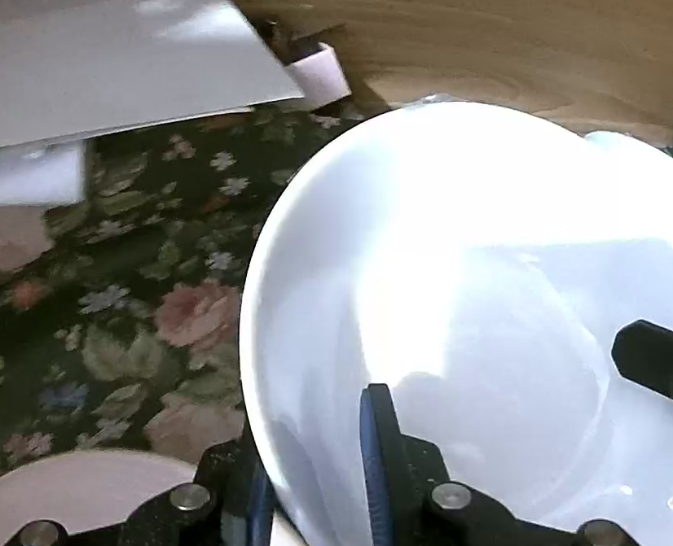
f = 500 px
closer to camera (the point at column 550, row 24 vs the point at column 368, row 238) ... point at column 368, row 238
camera range to the point at column 323, row 431 (m) ... 0.13
Euclidean the point at column 594, row 452–the point at column 654, row 256 (m) ... 0.07
